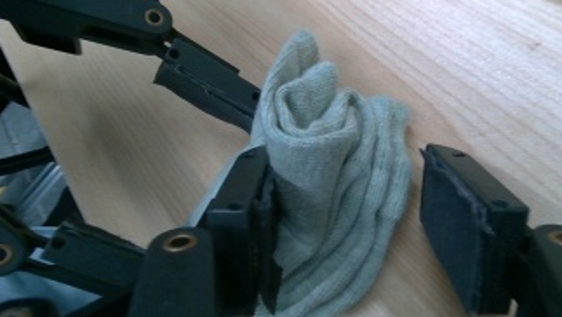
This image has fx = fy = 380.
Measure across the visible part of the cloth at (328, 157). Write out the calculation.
Real size ≈ 6.7 cm
Edge pixels: (324, 62), (337, 312)
Size in pixels = √((337 - 324)² + (312 - 62)²) = 250 px
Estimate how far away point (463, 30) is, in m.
0.12
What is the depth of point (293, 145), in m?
0.08
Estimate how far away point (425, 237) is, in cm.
10.5
